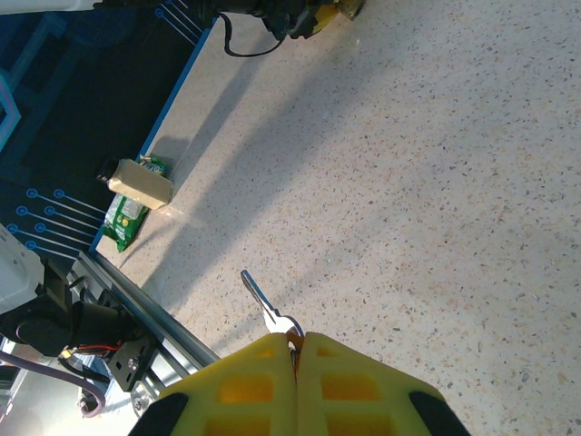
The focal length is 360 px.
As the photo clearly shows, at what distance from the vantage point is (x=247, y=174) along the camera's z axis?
0.453 meters

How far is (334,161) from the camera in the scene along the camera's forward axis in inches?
14.24

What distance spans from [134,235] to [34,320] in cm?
23.0

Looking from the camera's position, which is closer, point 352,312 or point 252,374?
point 252,374

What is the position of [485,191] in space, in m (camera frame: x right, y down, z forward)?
(0.138, -0.022, 0.253)

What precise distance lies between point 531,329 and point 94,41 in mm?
826

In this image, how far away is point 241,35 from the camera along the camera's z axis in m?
0.645

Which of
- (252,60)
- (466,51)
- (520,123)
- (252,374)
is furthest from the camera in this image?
(252,60)

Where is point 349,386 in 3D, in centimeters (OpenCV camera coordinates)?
(1.2, 3.4, 7.2)

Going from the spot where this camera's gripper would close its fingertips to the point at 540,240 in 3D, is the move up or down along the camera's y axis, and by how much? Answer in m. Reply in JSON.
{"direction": "up", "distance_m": 0.023}

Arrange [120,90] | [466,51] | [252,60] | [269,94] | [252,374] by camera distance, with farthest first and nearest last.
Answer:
[120,90] → [252,60] → [269,94] → [466,51] → [252,374]

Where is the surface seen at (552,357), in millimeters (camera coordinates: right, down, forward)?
(143, 74, 193)

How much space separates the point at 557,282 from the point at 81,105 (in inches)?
31.37

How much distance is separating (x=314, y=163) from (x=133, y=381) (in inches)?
13.18

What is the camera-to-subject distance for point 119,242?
23.96 inches

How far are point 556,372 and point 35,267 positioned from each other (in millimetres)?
472

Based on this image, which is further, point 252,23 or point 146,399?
point 252,23

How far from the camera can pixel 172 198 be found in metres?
0.562

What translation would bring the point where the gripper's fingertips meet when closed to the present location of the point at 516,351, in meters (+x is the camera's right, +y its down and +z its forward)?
(0.129, 0.040, 0.111)

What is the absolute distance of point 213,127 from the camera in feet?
1.865

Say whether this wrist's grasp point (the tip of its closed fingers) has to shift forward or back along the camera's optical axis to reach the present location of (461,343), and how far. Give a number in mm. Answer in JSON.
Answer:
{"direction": "forward", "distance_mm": 131}

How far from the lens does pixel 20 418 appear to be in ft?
1.982

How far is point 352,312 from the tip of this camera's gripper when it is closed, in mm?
198

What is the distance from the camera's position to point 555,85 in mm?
250

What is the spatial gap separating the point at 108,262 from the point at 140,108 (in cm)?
34.8

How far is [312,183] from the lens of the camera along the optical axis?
37.0 cm

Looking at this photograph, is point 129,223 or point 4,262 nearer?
point 4,262
